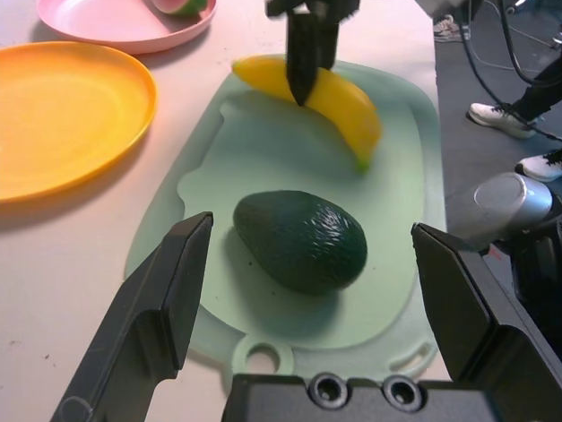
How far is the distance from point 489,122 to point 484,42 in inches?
31.55

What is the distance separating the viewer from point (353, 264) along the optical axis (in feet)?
0.583

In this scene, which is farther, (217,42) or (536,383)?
(217,42)

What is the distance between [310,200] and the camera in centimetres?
19.0

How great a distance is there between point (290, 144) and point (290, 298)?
0.138 meters

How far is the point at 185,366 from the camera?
188mm

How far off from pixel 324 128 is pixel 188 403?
0.763 feet

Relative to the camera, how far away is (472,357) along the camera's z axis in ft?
0.275

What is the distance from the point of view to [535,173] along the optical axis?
4.321ft

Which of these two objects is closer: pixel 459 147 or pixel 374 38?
pixel 374 38

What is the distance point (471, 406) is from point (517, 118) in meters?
1.784

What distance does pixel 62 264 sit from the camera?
22.4 cm

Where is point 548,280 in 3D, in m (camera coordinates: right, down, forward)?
(0.297, 0.078, 0.387)

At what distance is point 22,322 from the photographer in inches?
7.91

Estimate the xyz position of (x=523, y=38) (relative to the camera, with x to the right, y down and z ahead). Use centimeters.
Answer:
(144.2, -102.6, 208.0)

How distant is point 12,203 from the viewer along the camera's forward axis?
0.830 ft

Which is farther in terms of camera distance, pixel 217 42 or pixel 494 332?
pixel 217 42
